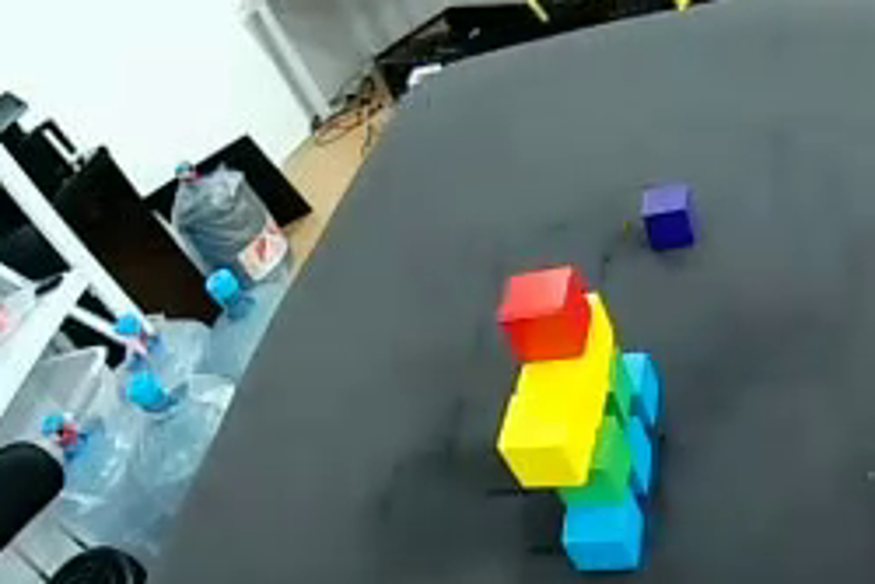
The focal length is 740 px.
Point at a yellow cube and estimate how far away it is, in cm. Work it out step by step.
Pixel: (551, 421)
Opposite edges: (518, 379), (602, 402)
Apparent size = √((602 - 518)² + (402 - 379)²) = 87 px
True size ≈ 3.8 cm
Distance = focal length × true size / apparent size = 740 × 3.8 / 87 = 32.3 cm
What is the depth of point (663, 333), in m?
0.436
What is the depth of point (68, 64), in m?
1.938
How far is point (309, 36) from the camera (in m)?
2.916
